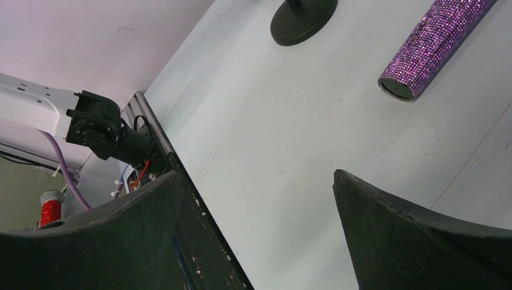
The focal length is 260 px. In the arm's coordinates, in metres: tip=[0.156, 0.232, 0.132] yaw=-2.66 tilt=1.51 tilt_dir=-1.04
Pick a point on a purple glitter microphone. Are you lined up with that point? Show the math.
Purple glitter microphone: pixel (452, 17)
Going straight down, the gripper lands at: (342, 228)
Gap right in the image ≈ 0.139 m
Gap up in the image ≈ 0.138 m
Image right, in the arm's axes = (cos(yaw), sin(yaw)) = (cos(-2.66), sin(-2.66)) = (-0.886, -0.463)
Image up, in the arm's axes = (-sin(yaw), cos(yaw)) = (0.463, -0.886)
Move = gap right · image right + gap up · image up = 0.139 · (-0.886, -0.463) + 0.138 · (0.463, -0.886) = (-0.059, -0.187) m
Target = tip + move = (0.156, 0.232) + (-0.059, -0.187) = (0.097, 0.045) m
Length of the move = √((-0.059)² + (-0.187)²) = 0.196 m
Lined up (within 0.02 m)? 0.196 ≥ 0.02, so no
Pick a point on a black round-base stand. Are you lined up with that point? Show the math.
Black round-base stand: pixel (303, 15)
Going straight down, the gripper lands at: (342, 228)
Gap right in the image ≈ 0.010 m (measured parallel to the ground, though from here the point appears left of the landing spot)
Gap up in the image ≈ 0.300 m
Image right, in the arm's axes = (cos(yaw), sin(yaw)) = (cos(-2.66), sin(-2.66)) = (-0.886, -0.463)
Image up, in the arm's axes = (-sin(yaw), cos(yaw)) = (0.463, -0.886)
Move = gap right · image right + gap up · image up = 0.010 · (-0.886, -0.463) + 0.300 · (0.463, -0.886) = (0.130, -0.270) m
Target = tip + move = (0.156, 0.232) + (0.130, -0.270) = (0.286, -0.038) m
Length of the move = √(0.130² + (-0.270)²) = 0.300 m
Lined up (within 0.02 m)? 0.300 ≥ 0.02, so no
